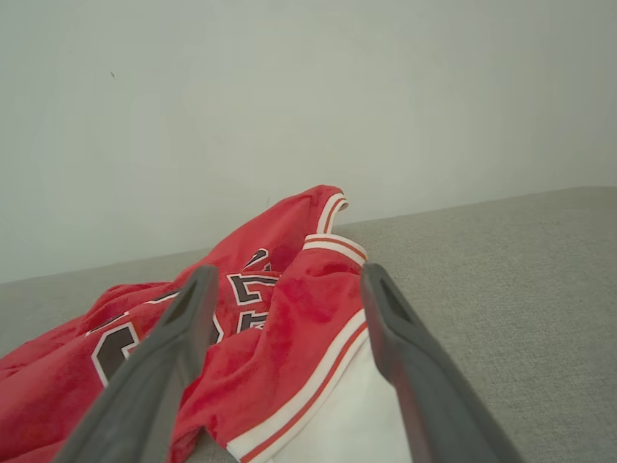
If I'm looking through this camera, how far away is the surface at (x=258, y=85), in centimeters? 55.1 centimeters
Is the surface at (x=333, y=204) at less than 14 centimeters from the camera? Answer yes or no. no
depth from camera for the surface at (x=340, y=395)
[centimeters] 19.3 centimeters
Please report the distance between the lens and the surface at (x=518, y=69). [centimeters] 51.8 centimeters
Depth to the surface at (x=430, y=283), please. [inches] 11.5 inches
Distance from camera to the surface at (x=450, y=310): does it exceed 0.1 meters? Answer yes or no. yes
